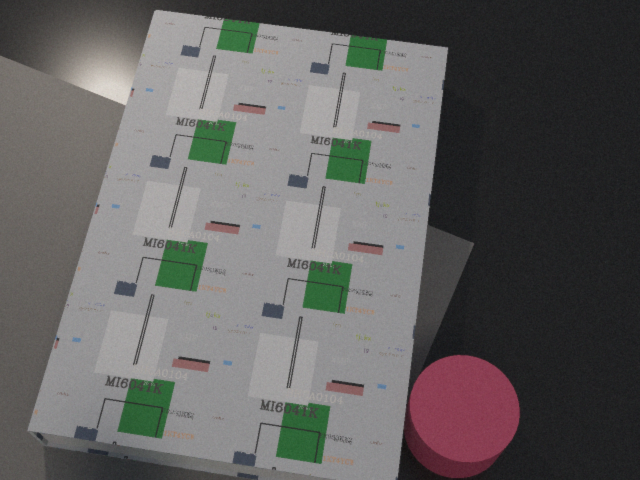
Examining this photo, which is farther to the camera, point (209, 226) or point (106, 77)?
point (106, 77)

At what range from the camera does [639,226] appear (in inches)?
19.51

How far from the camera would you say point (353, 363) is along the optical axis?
428 millimetres

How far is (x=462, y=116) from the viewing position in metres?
0.53

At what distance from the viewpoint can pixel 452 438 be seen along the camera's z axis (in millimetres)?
409

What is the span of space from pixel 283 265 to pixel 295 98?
0.10 m

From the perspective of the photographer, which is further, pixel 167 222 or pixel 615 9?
pixel 615 9

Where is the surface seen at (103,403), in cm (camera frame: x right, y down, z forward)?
(-9.9, 7.5, 41.9)

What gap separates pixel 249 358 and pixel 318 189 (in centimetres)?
9.7

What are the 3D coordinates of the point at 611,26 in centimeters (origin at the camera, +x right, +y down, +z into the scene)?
(17.8, -13.0, 55.7)

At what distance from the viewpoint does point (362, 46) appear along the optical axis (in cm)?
51.1

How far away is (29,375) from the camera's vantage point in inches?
17.90

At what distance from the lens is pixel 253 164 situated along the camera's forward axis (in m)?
0.48

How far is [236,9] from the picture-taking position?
56.0cm

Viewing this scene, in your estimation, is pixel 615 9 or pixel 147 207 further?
pixel 615 9

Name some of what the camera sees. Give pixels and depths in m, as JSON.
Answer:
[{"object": "book", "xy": [253, 257], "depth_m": 0.452}]

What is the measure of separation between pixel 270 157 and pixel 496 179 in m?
0.13

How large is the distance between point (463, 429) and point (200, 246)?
155mm
